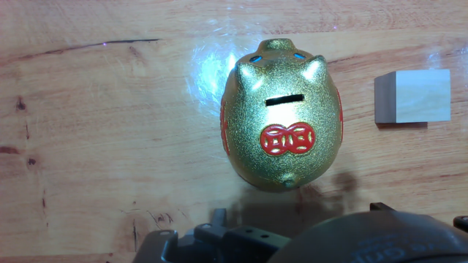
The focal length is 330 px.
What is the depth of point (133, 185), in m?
0.435
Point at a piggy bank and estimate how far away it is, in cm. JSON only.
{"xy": [281, 125], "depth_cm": 30.3}
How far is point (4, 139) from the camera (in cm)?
43.3
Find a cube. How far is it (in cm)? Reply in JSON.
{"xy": [413, 96], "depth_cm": 36.5}
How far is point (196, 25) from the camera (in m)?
0.421
